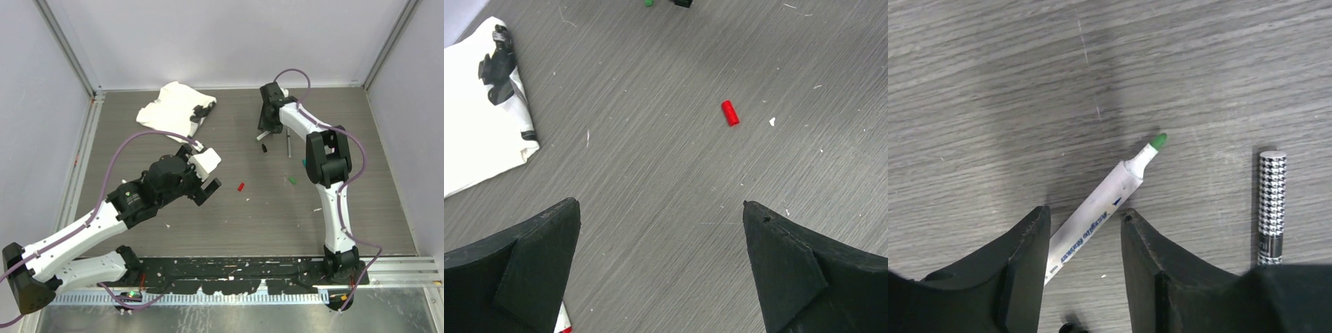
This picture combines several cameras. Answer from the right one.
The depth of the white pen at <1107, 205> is 14.1 cm.
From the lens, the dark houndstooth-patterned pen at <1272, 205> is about 14.1 cm away.
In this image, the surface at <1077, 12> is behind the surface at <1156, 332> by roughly 6.2 cm.
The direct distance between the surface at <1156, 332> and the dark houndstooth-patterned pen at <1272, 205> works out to 9.6 cm.
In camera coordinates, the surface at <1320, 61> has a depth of 13.2 cm.
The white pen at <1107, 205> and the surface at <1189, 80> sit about 6.1 cm from each other.
